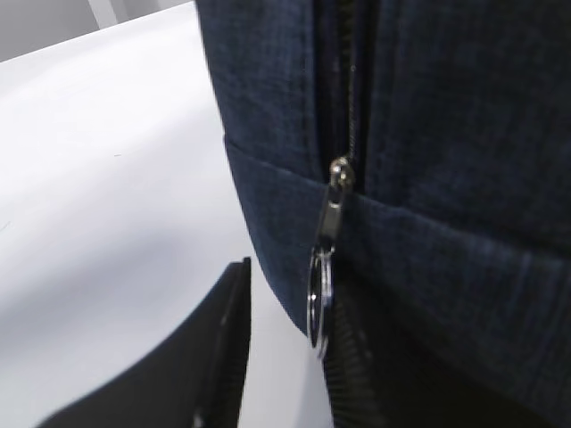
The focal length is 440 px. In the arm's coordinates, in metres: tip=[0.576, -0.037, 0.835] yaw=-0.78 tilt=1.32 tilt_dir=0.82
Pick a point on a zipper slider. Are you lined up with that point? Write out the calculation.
Zipper slider: at (342, 174)
Spot straight below the gripper: (296, 390)
Gap right in the image: about 0.017 m
Gap up in the image: about 0.004 m
Image right, in the arm's axes = (cos(yaw), sin(yaw)) = (cos(-0.78), sin(-0.78)) = (0.711, -0.703)
Image up, in the arm's axes = (-sin(yaw), cos(yaw)) = (0.703, 0.711)
Move = gap right * image right + gap up * image up = 0.017 * (0.711, -0.703) + 0.004 * (0.703, 0.711) = (0.015, -0.009) m
New position = tip + move = (0.576, -0.037) + (0.015, -0.009) = (0.591, -0.046) m
Distance to move = sqrt(0.015^2 + (-0.009)^2) = 0.017 m
Lined up (within 0.02 m)? 0.017 < 0.02, so yes
